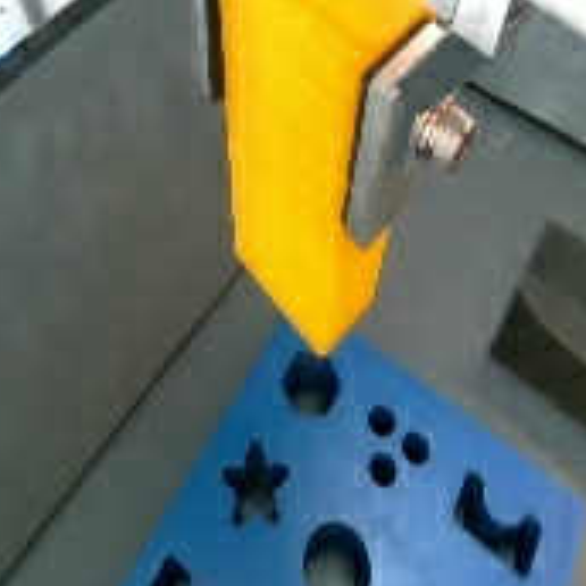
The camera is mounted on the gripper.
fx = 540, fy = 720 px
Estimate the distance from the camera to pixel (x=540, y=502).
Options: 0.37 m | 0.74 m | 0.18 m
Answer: 0.37 m
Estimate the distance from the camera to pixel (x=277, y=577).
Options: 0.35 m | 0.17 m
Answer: 0.35 m
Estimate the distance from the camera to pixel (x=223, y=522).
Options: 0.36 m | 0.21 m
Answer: 0.36 m
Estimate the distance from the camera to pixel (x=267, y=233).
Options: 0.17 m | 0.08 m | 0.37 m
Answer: 0.17 m
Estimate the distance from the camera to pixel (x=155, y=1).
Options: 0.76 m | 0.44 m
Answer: 0.44 m
